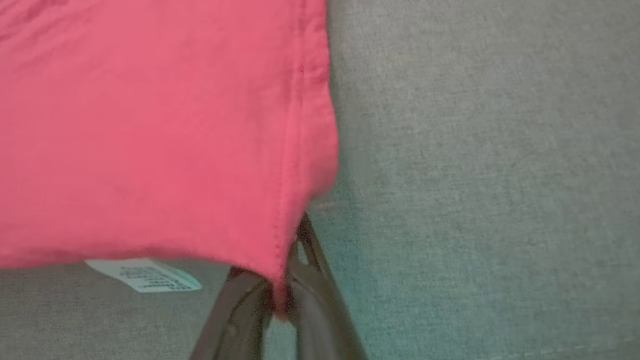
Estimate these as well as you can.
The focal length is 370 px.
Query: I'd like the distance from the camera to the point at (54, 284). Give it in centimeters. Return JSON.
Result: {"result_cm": 16.2}
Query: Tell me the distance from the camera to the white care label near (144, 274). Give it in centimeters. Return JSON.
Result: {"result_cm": 15.9}
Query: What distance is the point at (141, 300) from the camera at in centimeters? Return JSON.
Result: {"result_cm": 15.7}
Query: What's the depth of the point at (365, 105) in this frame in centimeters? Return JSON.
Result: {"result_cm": 18.7}
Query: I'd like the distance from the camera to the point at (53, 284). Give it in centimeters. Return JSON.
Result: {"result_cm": 16.2}
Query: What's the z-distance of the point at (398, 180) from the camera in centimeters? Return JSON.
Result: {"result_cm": 17.1}
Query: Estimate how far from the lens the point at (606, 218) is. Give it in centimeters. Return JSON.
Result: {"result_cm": 16.0}
